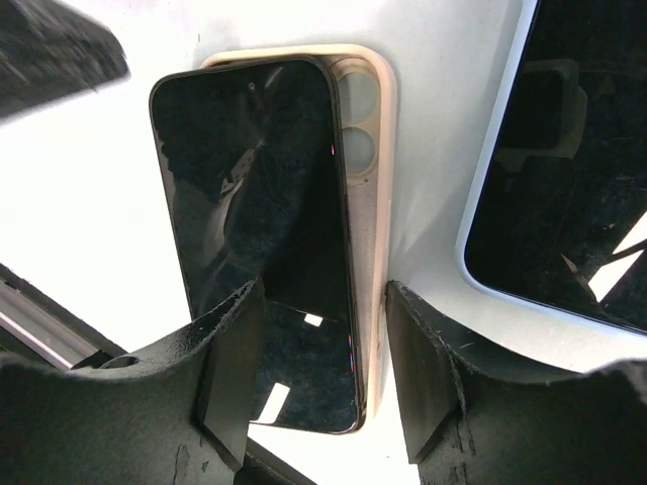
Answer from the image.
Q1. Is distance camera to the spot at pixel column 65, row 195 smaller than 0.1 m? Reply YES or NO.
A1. NO

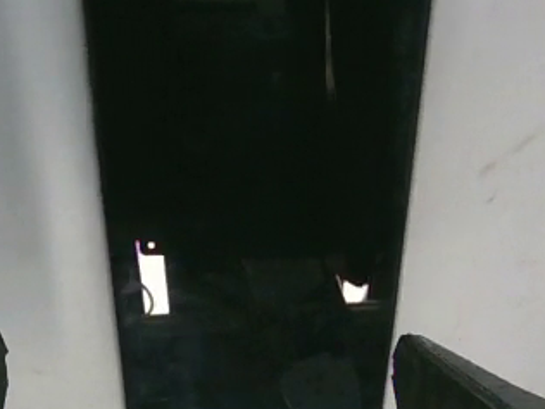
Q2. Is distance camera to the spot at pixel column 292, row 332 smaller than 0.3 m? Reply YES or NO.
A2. YES

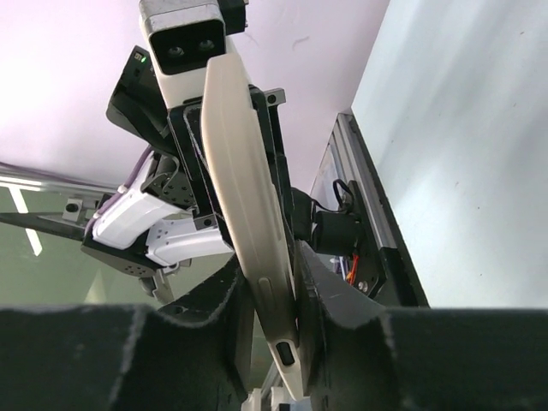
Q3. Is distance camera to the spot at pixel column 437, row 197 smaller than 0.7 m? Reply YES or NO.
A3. YES

